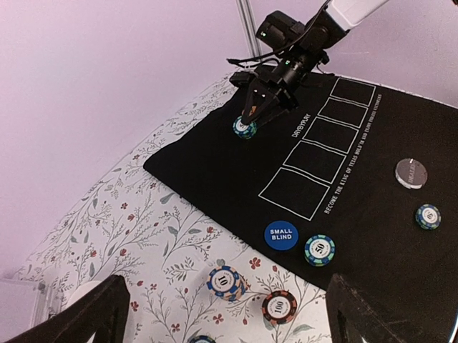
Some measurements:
Relative to the red-brown chip @ column 279, row 306, the black disc is on the right in the image.
Measured against the red-brown chip @ column 279, row 306, the teal chip @ column 428, row 216 falls to the right in the image.
In the image, the sideways direction away from the glossy blue button for the gripper is left.
Sideways direction for the green-rimmed chip @ column 319, row 249 to reach alignment with the gripper, in image terms: left.
Sliding the green-rimmed chip @ column 319, row 249 over to the black disc would move it in the image in this vertical direction: up.
